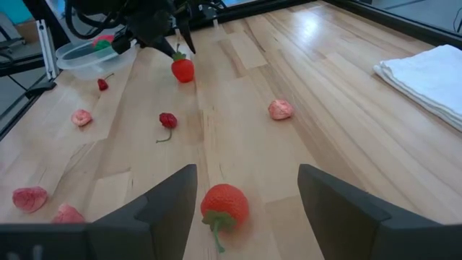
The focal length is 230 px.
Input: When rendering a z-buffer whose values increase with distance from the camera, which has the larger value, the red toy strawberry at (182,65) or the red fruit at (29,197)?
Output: the red toy strawberry
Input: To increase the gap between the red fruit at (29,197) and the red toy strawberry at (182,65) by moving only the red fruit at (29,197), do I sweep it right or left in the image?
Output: left
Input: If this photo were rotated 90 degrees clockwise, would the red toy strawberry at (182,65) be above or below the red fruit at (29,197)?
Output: below
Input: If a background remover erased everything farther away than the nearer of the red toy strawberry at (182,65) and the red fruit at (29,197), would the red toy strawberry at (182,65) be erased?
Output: yes
